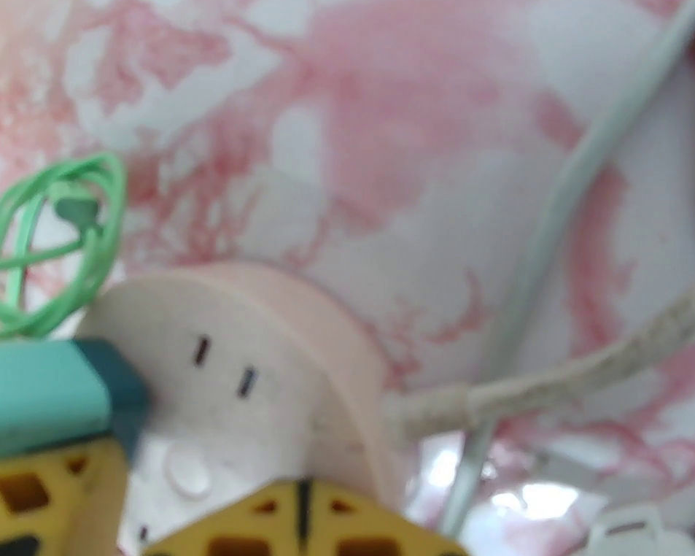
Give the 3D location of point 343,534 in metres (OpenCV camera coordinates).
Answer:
(0.000, 0.040, 0.069)

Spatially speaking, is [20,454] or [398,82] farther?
[398,82]

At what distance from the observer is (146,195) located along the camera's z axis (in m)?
0.143

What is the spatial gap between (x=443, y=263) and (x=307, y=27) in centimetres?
6.6

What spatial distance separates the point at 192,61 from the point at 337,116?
2.04 inches

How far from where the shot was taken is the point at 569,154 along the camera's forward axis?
0.291 feet

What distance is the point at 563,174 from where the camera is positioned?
0.090 meters

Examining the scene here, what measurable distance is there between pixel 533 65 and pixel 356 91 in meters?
0.041

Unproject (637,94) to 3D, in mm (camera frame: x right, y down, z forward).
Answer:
(59, -36, 79)

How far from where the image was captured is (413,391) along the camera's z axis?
0.372ft

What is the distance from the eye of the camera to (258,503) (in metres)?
0.078

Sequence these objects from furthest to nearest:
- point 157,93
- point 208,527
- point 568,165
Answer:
point 157,93 → point 568,165 → point 208,527

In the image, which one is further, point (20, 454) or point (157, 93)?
point (157, 93)

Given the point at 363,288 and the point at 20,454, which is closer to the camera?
the point at 20,454

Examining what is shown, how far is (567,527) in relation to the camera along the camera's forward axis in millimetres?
100

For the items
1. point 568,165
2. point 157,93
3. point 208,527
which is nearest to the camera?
point 208,527

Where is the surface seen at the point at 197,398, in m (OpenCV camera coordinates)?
(-0.032, 0.026, 0.100)

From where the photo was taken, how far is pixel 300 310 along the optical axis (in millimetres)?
101

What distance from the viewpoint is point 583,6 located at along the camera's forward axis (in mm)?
80

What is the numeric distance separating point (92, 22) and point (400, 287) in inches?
5.88

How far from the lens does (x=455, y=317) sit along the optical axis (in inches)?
4.17

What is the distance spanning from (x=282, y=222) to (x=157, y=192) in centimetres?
4.8

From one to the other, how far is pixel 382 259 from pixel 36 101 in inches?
6.73
